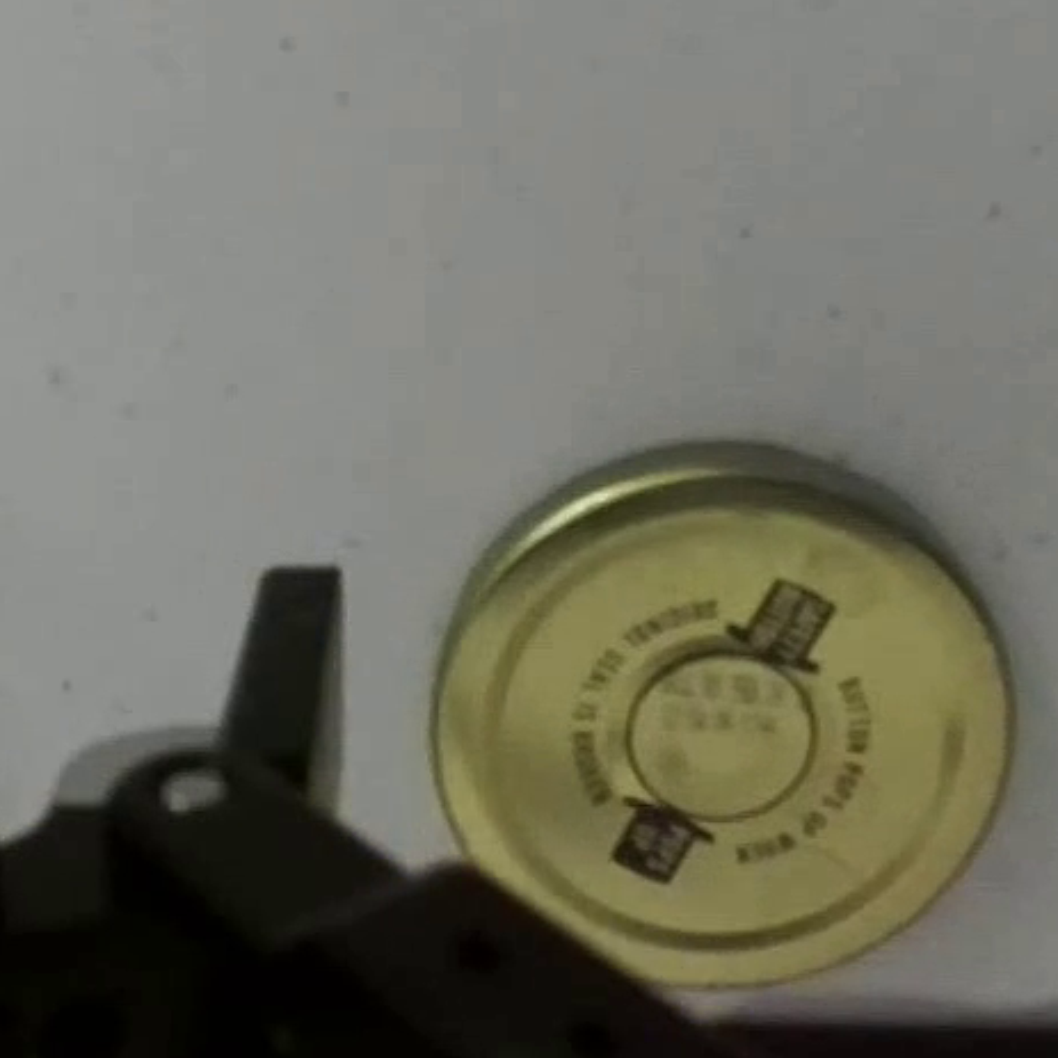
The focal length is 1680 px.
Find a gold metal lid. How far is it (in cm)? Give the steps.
Location: (727, 709)
Edge pixels: (492, 551), (959, 867)
Apparent size = sqrt((959 - 492)^2 + (867 - 551)^2) = 564 px
Real size: about 6.4 cm
Depth = focal length * real size / apparent size = 1680 * 6.4 / 564 = 19.1 cm
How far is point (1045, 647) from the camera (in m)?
0.193
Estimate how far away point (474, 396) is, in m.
0.187
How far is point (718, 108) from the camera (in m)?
0.177
